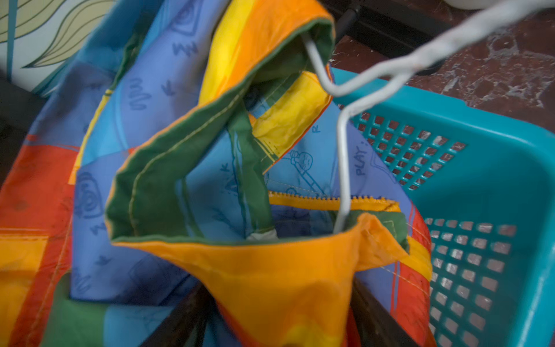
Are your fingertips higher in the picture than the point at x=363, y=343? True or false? True.
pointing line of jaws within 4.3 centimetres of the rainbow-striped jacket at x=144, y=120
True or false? false
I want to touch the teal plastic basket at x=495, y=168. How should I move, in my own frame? 14.2 centimetres to the right, 3.4 centimetres up and 5.1 centimetres forward, relative to the hand.
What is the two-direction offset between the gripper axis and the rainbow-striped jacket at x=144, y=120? The sideways and vertical offset from the gripper's axis to the rainbow-striped jacket at x=144, y=120 is 5.6 centimetres to the left and 7.0 centimetres up.
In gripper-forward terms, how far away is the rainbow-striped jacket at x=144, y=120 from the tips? About 2.0 centimetres, forward only.
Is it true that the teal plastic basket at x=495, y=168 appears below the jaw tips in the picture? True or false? False.
